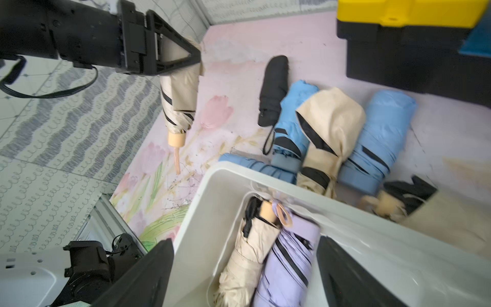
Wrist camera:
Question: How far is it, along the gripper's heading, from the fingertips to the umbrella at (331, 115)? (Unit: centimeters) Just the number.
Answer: 16.8

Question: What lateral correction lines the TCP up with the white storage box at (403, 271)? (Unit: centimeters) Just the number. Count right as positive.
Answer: +20.8

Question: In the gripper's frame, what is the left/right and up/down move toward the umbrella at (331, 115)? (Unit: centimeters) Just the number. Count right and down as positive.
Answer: (+11.9, -2.2)

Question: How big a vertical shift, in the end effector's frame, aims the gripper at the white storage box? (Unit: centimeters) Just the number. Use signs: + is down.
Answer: +14.5

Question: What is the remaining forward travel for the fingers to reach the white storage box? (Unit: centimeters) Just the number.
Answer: 7.4

